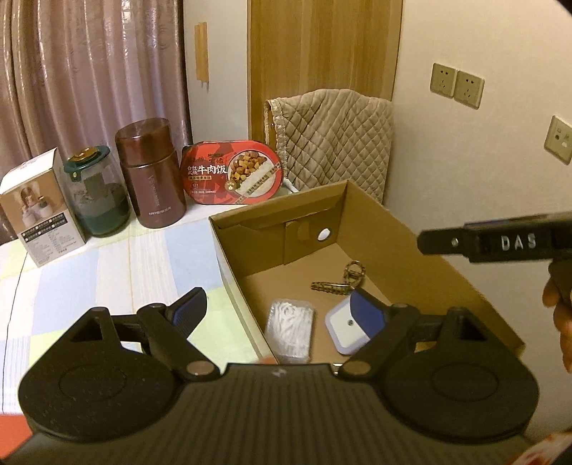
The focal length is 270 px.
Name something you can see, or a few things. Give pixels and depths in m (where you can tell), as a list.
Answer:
- beige quilted cover (333, 140): 0.658 m
- wooden panel (322, 47): 0.552 m
- white printed carton (39, 218)
- red oval ready-meal tray (232, 172): 0.519 m
- metal key ring (335, 288)
- green lid (87, 158): 0.387 m

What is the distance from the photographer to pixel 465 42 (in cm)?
45.2

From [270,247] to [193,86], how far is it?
3.140 feet

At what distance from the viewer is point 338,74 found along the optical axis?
62.1 cm

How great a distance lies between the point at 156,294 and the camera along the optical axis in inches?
14.67

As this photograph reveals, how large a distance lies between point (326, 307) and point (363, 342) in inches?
3.52

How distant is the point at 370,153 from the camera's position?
741mm

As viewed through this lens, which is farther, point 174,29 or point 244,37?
point 174,29

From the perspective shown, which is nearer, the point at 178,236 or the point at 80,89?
the point at 178,236

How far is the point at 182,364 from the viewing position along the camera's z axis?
61 mm

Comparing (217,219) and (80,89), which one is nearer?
(217,219)

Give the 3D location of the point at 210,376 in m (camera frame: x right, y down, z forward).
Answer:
(-0.017, 0.037, 0.058)

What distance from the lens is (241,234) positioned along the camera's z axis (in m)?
0.35

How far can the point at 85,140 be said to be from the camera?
1.05 m

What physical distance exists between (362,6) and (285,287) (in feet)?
2.40

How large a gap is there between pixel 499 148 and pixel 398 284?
0.52 m

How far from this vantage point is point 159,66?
1.05 metres

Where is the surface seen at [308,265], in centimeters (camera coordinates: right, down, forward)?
(4.8, 6.2, 42.7)
